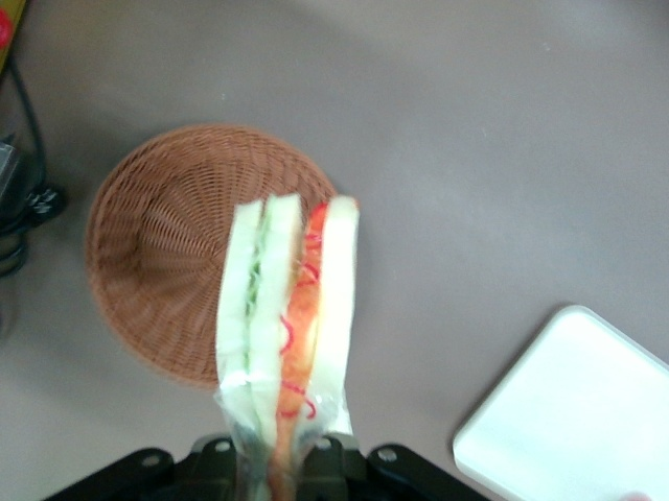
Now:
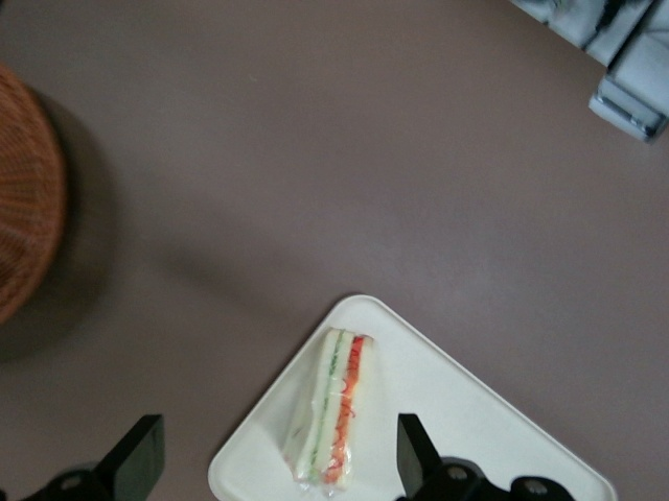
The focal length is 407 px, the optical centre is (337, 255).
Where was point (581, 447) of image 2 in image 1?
out of view
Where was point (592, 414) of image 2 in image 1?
out of view
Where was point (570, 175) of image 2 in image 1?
out of view
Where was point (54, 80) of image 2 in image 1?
[313, 148]
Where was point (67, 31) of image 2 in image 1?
[322, 102]
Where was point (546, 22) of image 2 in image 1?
out of view
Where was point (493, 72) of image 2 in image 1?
out of view
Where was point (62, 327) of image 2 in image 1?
hidden
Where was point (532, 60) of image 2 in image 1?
out of view
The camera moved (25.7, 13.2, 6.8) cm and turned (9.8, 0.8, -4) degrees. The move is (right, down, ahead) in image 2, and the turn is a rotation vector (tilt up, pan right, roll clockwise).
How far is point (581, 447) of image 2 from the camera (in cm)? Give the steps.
Match in image 1: out of view, so can't triangulate
Estimated depth ≈ 42.9 cm
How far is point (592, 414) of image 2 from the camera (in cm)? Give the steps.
Match in image 1: out of view, so can't triangulate
Estimated depth ≈ 42.8 cm
